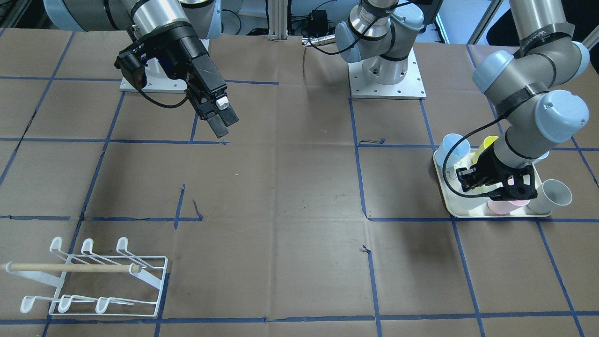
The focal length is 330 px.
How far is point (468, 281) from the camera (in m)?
0.798
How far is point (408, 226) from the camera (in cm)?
86.4
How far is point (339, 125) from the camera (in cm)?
102.2
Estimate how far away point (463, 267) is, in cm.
81.2
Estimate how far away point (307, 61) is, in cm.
113.5
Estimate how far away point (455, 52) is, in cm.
121.6
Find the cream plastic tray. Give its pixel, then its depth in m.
(525, 213), 0.893 m
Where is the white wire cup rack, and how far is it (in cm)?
(122, 284), 76.2 cm
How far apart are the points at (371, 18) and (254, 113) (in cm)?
43.3
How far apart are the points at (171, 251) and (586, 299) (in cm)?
101.6
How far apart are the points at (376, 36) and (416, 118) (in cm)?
30.7
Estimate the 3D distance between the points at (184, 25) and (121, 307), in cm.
61.9
